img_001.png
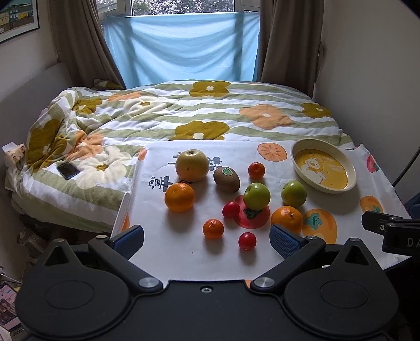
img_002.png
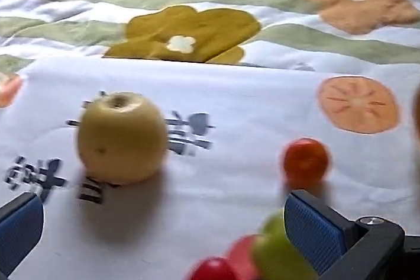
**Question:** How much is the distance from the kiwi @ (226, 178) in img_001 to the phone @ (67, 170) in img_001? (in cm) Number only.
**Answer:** 76.3

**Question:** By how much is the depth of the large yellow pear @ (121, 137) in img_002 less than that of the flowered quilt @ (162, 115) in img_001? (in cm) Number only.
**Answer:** 71.1

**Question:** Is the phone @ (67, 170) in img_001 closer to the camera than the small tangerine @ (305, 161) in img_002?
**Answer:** no

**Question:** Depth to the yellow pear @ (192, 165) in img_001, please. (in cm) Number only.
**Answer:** 40.4

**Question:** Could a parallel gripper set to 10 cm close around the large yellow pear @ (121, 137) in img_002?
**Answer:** yes

